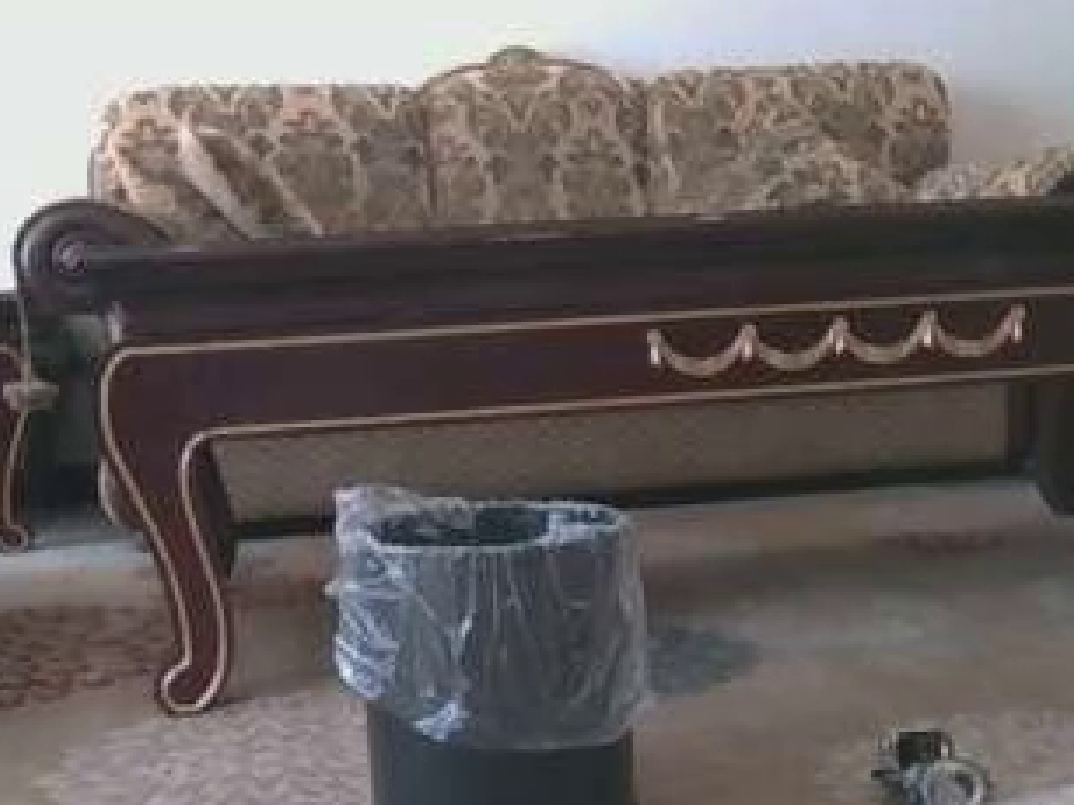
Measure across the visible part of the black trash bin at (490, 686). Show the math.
True size ≈ 22.1 cm
Edge pixels: (351, 686), (645, 686)
Apparent size = 645 - 351 = 294 px
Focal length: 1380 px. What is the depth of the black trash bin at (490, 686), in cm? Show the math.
Depth = focal length * true size / apparent size = 1380 * 22.1 / 294 = 103.7 cm
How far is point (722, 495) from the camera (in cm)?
280.8
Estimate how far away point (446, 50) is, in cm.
341.2
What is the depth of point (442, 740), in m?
1.016
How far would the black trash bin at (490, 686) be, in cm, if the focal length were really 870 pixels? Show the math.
Depth = focal length * true size / apparent size = 870 * 22.1 / 294 = 65.4 cm
